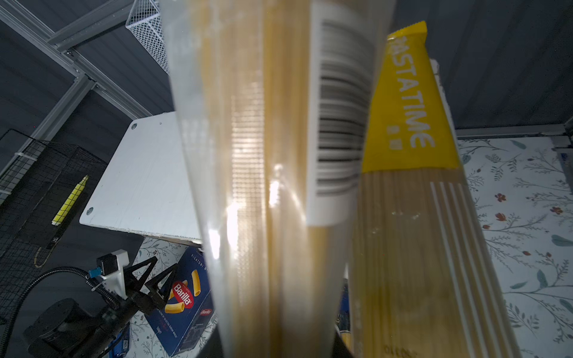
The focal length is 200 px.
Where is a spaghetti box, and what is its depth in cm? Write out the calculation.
Location: (178, 323)
Opposite edges: (170, 294), (210, 318)
Size in pixels = sqrt((210 - 170)**2 + (318 - 294)**2) = 47 px
Physical size ~ 12.1 cm
Depth = focal length * physical size / size in pixels = 200 * 12.1 / 47 = 51.5 cm
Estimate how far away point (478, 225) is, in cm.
11.9
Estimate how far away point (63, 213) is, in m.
0.48
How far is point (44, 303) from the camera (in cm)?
56.4
